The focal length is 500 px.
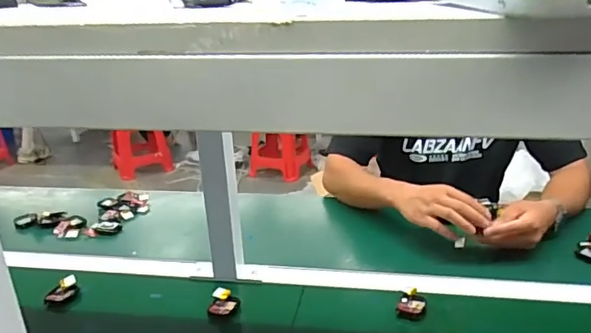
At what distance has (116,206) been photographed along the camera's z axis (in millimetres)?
1040

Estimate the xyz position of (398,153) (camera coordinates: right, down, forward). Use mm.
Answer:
(227, -28, 1105)

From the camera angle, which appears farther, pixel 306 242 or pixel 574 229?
pixel 306 242

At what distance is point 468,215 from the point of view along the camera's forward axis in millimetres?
774

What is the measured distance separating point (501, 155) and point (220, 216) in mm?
650

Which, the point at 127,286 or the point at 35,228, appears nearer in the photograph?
the point at 127,286

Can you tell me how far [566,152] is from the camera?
101.0 centimetres

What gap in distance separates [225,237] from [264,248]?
0.304m

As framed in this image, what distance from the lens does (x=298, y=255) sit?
1.056 m

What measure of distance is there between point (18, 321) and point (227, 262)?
17.54 inches

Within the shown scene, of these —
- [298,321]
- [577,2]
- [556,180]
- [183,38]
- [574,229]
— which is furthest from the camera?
[556,180]

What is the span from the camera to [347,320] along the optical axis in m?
0.690

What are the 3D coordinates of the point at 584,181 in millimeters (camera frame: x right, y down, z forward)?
(553, 29, 938)

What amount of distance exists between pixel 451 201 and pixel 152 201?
2.016 ft

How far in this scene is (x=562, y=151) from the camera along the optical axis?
3.324 ft

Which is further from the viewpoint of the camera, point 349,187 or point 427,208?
point 349,187

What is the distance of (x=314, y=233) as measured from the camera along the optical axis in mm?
1067

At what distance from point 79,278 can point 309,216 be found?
46.8 centimetres

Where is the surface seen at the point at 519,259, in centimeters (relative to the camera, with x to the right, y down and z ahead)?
(38.7, 16.1, 85.1)

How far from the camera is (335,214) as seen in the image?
1074 mm

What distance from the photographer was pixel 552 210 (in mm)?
821

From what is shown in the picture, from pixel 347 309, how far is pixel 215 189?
25.5cm

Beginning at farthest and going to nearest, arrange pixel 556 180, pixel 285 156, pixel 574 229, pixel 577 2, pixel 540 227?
pixel 285 156, pixel 556 180, pixel 574 229, pixel 540 227, pixel 577 2
